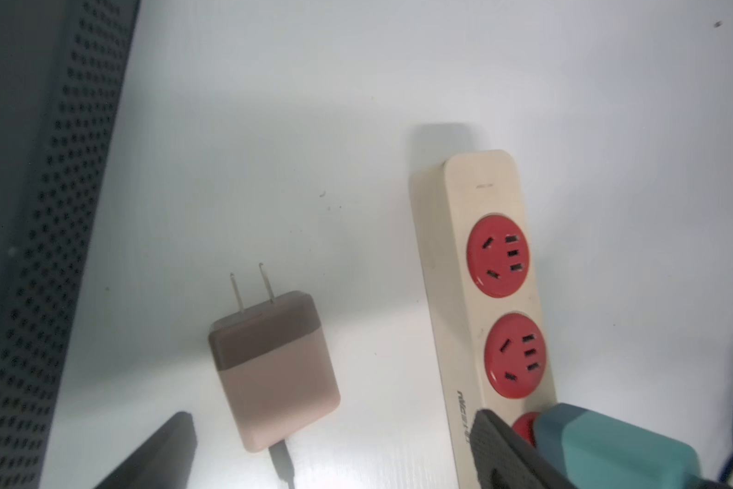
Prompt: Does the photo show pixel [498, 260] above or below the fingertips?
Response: above

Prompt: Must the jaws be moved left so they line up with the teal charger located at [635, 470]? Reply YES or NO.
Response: NO

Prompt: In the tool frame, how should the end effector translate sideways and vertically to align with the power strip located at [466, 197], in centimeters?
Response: 6.3 cm to the right; 4.2 cm up

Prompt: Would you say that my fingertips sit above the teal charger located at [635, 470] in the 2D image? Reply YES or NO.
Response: YES

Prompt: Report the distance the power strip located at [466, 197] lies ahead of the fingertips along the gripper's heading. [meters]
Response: approx. 0.077 m

